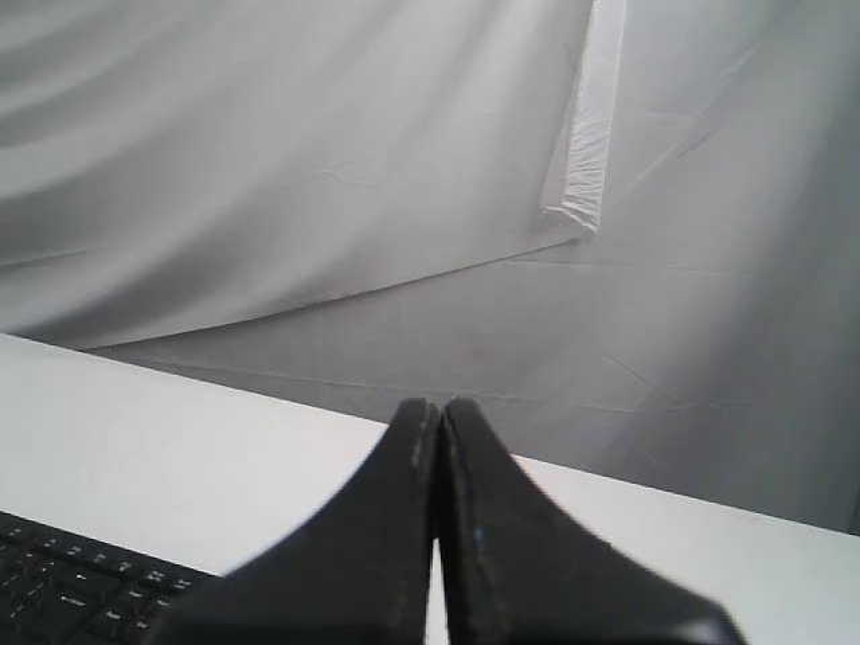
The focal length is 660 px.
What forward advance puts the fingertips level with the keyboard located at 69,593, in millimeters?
208 millimeters.
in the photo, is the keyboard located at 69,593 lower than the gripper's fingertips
Yes.
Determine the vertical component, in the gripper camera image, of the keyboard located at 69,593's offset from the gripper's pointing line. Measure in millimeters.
Down: 228 millimeters.
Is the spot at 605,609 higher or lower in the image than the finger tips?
Lower.
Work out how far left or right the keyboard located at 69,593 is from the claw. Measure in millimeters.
Left: 211 millimeters.
